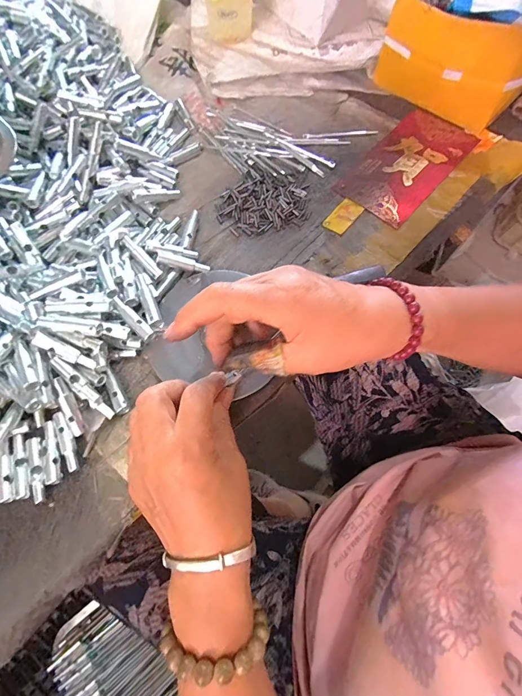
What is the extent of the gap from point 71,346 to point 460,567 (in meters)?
0.332

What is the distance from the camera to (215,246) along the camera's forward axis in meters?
0.356

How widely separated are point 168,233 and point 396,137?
0.289 m

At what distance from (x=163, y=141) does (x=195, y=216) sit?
11.4 cm

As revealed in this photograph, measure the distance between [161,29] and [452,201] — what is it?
1.491 ft

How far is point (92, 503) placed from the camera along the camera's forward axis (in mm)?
273

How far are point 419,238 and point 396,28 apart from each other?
23.3 centimetres

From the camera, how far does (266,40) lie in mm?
469

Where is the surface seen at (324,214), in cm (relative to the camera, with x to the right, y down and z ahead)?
(6.8, -14.3, 36.8)

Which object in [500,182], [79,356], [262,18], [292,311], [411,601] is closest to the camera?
[292,311]

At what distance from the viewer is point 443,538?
0.828ft

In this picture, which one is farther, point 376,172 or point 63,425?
point 376,172

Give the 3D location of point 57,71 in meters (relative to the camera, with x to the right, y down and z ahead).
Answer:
(-0.233, -0.316, 0.393)

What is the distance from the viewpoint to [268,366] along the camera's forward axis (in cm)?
24.0

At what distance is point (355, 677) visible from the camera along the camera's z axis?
0.786 ft

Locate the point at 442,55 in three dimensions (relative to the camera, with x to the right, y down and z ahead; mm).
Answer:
(189, -305, 358)

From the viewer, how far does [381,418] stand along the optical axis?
0.427m

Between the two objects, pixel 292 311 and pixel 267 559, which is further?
pixel 267 559

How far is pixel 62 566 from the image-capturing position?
0.849 feet

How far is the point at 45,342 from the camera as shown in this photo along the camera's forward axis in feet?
0.908

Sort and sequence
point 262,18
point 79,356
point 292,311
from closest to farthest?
1. point 292,311
2. point 79,356
3. point 262,18

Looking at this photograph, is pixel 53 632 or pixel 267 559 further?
pixel 53 632

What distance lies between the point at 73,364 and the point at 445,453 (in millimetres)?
377
